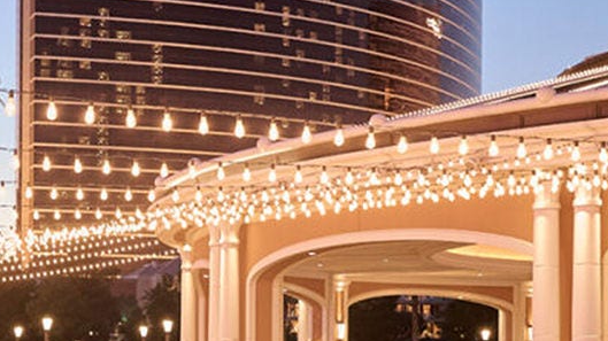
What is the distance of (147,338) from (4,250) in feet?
109

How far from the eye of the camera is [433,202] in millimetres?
26905

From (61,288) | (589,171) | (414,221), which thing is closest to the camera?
(589,171)

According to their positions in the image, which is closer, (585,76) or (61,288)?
(585,76)

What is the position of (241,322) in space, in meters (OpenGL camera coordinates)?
(-1.35, -3.30, -32.19)

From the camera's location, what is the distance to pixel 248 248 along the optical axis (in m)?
32.0

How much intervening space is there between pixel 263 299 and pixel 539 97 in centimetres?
1077

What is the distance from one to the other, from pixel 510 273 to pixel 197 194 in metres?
15.1

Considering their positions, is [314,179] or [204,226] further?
[204,226]

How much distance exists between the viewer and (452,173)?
2306cm

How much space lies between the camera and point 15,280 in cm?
6626

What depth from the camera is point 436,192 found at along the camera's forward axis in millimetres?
25082

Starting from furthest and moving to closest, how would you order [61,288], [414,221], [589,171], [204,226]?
[61,288] > [204,226] > [414,221] > [589,171]

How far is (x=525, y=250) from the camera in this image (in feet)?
82.7

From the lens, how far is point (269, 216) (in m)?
28.1

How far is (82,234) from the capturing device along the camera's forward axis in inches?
1319

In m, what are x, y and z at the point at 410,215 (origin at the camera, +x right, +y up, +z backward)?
(1.97, -0.83, -27.38)

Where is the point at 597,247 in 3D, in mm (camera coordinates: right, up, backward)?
(4721, -1242, -23954)

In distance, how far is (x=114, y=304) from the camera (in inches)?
2982

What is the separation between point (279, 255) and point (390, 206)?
13.7 ft

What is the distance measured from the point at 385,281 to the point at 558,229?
21481 millimetres

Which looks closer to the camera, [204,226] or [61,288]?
[204,226]

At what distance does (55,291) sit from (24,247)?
29673 mm
